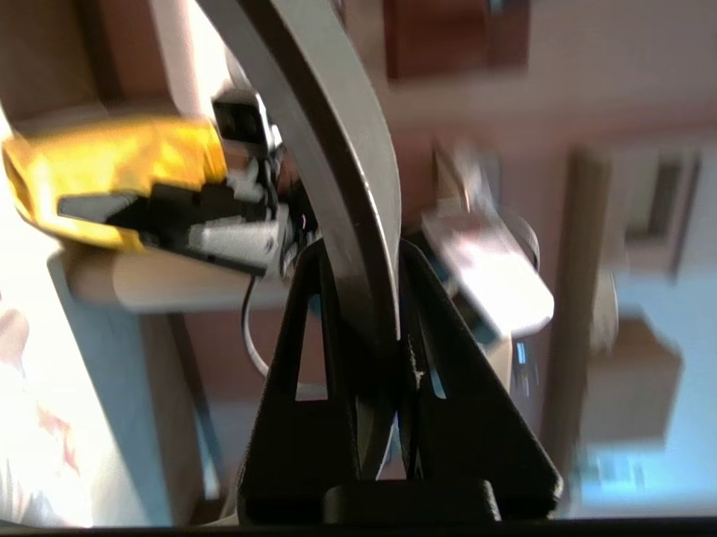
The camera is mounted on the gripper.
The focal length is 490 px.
depth from camera for the surface at (567,300)
(Unit: centimetres)
118.6 cm
How much more distant than the surface at (172,119) is the surface at (597,112), in centimetres?
31.7 cm
Could you estimate how far the surface at (562,106) is from the camera, in centimetres?
110.8 cm
